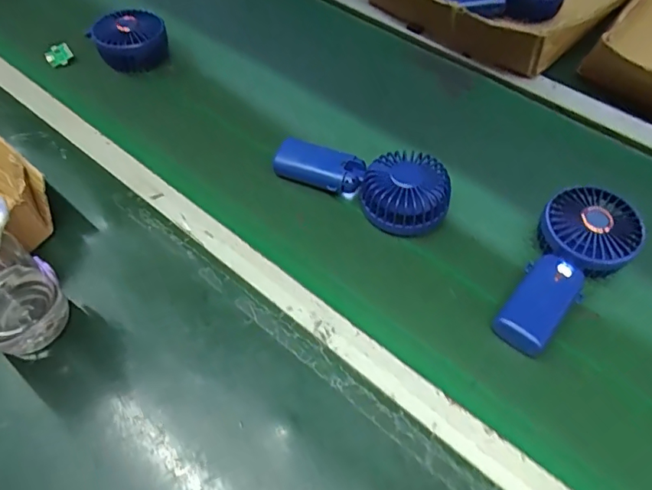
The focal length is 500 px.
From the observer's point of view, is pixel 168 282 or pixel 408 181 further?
pixel 408 181

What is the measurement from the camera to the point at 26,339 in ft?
1.310

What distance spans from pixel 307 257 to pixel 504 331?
22.0 centimetres

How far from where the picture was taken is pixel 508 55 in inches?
25.09

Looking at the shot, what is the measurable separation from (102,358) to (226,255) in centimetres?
13.8

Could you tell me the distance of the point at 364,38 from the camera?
718 mm

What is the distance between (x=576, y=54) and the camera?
676mm

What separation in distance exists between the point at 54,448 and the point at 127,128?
0.451 metres

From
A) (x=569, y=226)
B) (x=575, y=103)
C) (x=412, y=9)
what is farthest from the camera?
(x=412, y=9)

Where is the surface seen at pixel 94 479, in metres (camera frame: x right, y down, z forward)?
(-0.166, 0.168, 0.358)

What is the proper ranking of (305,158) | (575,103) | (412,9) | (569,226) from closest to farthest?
1. (569,226)
2. (305,158)
3. (575,103)
4. (412,9)

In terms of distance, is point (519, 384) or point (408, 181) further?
point (408, 181)

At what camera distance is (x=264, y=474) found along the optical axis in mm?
361

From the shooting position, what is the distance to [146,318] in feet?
1.405

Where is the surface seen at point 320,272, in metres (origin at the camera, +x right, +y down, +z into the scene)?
(-0.006, 0.029, 0.538)

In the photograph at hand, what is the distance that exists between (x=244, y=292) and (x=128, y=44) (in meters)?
0.374

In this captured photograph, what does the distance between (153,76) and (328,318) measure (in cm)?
41.3

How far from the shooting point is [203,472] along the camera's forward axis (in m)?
0.365

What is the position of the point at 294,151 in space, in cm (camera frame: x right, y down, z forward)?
(-3.4, -9.9, 52.7)

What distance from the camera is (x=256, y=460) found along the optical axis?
36.6 centimetres

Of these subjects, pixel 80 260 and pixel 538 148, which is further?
pixel 538 148

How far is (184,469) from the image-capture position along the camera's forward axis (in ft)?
1.195

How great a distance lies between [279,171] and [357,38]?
33.4 centimetres
